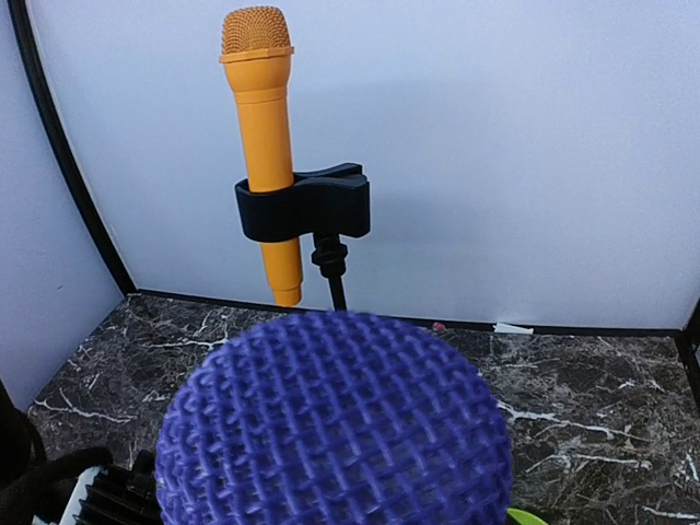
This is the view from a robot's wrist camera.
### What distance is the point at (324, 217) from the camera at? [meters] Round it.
0.27 m

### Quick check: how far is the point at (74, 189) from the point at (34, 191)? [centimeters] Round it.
10 cm

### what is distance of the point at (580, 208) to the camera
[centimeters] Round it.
41 cm

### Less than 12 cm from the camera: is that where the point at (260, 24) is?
no

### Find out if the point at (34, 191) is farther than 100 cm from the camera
no

